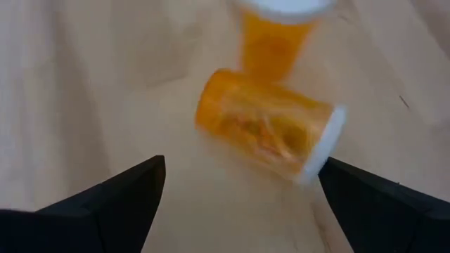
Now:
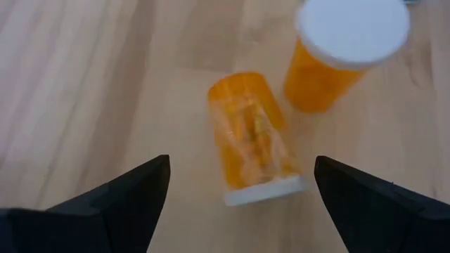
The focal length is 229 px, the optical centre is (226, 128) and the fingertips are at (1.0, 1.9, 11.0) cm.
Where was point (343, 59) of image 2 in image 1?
[293, 12]
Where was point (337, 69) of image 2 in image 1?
[290, 24]
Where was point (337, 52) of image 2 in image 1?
[285, 7]
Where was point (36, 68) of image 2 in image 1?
out of view
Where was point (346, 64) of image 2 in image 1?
[298, 16]
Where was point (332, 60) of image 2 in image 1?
[283, 17]
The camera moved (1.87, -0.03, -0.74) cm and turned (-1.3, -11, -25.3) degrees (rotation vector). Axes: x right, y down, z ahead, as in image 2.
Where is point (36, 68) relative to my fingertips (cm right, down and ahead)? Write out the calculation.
In image 1: out of view, so can't triangulate
Depth by eye ≈ 18.2 cm
Right of the camera ≈ -15.3 cm
Down from the camera ≈ -4.9 cm
Offset = (right, down, depth) − fingertips = (-15.3, -4.9, 18.2) − (1.0, 1.9, 11.0) = (-16.3, -6.8, 7.2) cm
Would closing now pinch that exact spot? no
